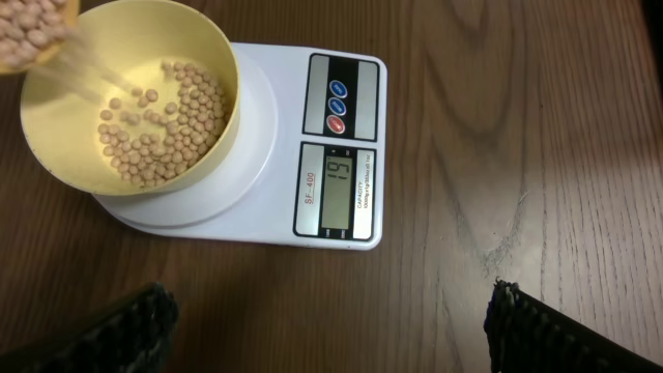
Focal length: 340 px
Tell me which of pixel (40, 312) and pixel (496, 307) sits nearer to the lens.
Answer: pixel (496, 307)
Tell me the distance between pixel (378, 81) and pixel (496, 307). In mm, please.
Answer: about 205 millimetres
If you stretched a string from pixel (333, 341) straight to pixel (228, 316), how long would it be? In mm, please.
Answer: about 76 millimetres
What is the true 3D distance from pixel (40, 312) to pixel (231, 326)? In mm, please.
Answer: about 137 millimetres
depth of pixel (333, 341)
In mm, please.
Answer: about 233 millimetres
What distance separates pixel (378, 81) from the camera? In mm, please.
Answer: about 264 millimetres
Estimate the camera's range to pixel (231, 326). In mm, please.
Answer: about 235 millimetres
